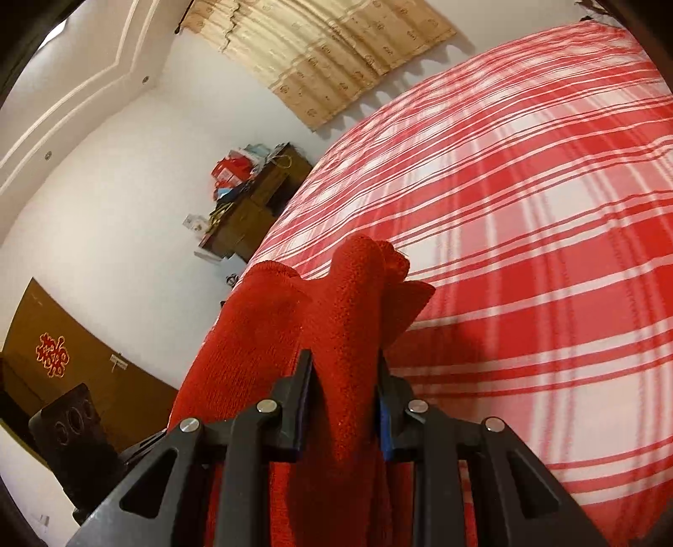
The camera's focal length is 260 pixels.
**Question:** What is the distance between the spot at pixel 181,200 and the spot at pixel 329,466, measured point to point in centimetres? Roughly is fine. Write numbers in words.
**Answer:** Two hundred forty-four centimetres.

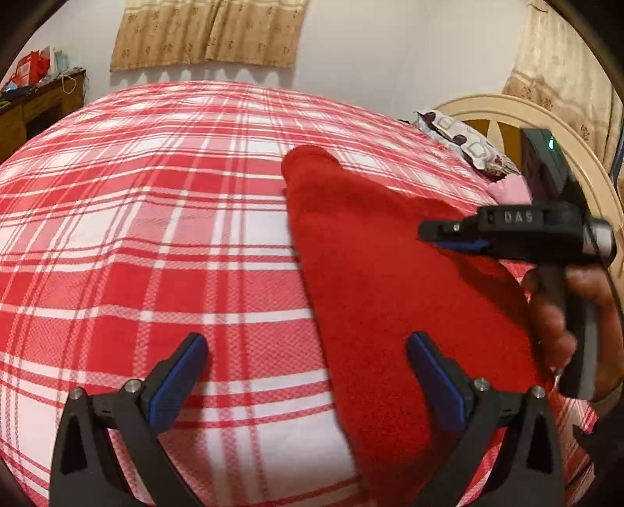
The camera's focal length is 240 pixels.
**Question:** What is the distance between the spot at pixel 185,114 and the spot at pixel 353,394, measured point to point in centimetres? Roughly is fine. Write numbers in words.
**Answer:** Fifty-one centimetres.

